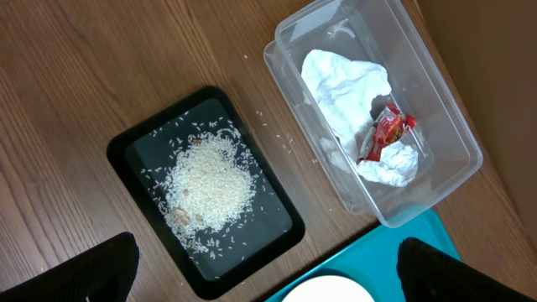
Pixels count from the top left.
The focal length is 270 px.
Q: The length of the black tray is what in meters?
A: ~0.287 m
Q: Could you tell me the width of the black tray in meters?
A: ~0.200 m
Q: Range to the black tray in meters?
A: ~0.410 m
